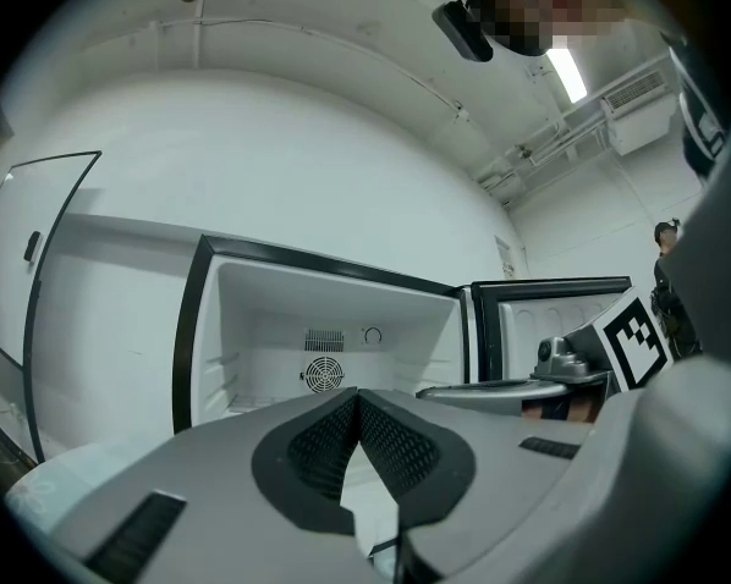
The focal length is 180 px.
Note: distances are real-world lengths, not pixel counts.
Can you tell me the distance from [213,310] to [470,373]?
15.23 inches

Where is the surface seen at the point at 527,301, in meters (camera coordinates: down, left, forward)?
(0.015, -0.269, 0.251)

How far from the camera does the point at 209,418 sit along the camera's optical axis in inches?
5.69

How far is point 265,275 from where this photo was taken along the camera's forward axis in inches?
7.80

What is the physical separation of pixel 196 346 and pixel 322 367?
263mm

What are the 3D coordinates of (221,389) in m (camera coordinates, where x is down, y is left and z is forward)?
(0.131, 0.192, 0.193)

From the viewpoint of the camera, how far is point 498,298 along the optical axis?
0.26m

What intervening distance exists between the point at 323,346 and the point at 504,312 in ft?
1.16

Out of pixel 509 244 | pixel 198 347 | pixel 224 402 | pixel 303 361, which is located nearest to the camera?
pixel 198 347

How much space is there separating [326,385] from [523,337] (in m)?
0.38

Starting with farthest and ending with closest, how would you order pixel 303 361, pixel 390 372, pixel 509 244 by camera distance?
pixel 509 244
pixel 390 372
pixel 303 361

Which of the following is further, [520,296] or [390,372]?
[390,372]

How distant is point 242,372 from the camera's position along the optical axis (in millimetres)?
298

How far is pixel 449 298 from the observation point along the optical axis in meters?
0.30

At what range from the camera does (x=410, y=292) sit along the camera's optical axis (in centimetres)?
26.7

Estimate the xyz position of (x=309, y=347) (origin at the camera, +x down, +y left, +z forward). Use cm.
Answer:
(12.0, 11.9, 37.9)

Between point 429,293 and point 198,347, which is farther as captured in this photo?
point 429,293

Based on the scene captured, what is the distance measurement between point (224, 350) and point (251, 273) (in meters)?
0.12

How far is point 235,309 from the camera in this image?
0.774 feet

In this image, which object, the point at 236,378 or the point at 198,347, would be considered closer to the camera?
the point at 198,347

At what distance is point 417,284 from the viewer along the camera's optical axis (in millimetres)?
278

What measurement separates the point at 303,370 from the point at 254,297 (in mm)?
191

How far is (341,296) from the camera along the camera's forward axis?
0.27m
